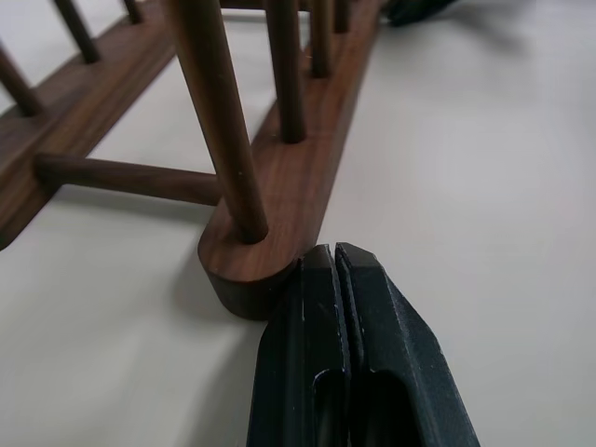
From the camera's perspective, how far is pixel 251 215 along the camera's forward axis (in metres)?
0.08

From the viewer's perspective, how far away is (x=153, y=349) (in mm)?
89

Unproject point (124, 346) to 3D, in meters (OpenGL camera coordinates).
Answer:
(-0.042, -0.030, -0.090)

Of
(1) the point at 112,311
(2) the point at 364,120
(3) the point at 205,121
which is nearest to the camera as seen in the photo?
(3) the point at 205,121

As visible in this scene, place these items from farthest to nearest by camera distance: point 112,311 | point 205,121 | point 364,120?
point 364,120
point 112,311
point 205,121

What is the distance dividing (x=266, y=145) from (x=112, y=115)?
2.99 inches

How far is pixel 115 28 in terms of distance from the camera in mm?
169

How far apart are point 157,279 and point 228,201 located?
0.124 ft

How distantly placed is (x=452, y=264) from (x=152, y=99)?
137 millimetres

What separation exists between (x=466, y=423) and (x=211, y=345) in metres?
0.06

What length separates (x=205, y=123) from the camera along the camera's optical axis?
0.06 m

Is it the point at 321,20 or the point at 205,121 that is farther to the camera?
the point at 321,20

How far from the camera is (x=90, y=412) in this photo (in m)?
0.08

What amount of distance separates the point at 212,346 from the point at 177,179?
0.156 ft

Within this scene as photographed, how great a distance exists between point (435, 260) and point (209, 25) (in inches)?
3.09

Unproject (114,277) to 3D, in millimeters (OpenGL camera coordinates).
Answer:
(-50, -15, -101)

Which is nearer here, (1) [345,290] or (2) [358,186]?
(1) [345,290]

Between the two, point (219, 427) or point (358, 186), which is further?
point (358, 186)

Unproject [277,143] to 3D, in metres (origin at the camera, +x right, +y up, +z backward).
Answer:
(-0.006, 0.024, -0.109)

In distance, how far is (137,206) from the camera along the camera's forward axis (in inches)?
4.59

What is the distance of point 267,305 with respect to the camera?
0.09m

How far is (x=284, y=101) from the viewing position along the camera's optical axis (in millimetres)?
101

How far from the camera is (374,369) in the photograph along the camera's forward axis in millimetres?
56
